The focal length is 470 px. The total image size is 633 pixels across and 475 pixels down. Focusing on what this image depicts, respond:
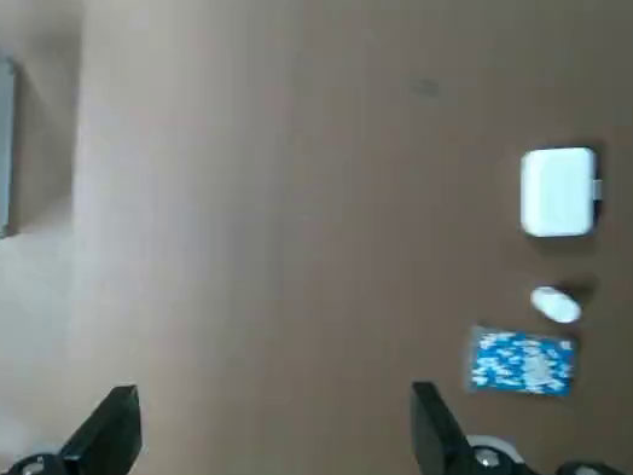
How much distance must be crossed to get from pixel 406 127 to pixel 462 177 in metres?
0.097

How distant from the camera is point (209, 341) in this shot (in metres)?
0.661

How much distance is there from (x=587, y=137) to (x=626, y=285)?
0.677ft

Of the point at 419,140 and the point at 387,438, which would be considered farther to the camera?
the point at 387,438

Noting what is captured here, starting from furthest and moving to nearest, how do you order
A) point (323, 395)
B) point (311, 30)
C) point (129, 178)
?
point (323, 395) → point (129, 178) → point (311, 30)

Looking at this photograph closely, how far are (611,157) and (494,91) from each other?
0.174m

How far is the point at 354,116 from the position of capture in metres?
0.601

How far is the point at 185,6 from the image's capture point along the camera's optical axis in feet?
1.911

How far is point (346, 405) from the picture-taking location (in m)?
0.671

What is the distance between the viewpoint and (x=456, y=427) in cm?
11.4

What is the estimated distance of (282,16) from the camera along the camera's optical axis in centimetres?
58.2

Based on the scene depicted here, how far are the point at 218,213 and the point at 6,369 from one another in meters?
0.399

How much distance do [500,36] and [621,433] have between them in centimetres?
56.6

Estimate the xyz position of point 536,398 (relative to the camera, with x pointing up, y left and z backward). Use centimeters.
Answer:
(-22.3, -30.6, -66.1)

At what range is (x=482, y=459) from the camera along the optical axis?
9.7 cm

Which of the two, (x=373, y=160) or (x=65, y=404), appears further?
(x=65, y=404)

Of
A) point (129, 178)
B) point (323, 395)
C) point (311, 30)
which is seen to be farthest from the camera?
point (323, 395)

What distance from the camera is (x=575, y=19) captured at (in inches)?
22.63

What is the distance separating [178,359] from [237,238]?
0.198 meters

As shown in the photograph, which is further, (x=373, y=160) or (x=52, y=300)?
(x=52, y=300)

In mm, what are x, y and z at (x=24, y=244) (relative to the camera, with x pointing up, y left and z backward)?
(-10, 411, -645)

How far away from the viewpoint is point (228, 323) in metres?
0.656

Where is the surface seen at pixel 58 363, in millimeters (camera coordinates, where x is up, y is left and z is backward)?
(-183, 377, -674)
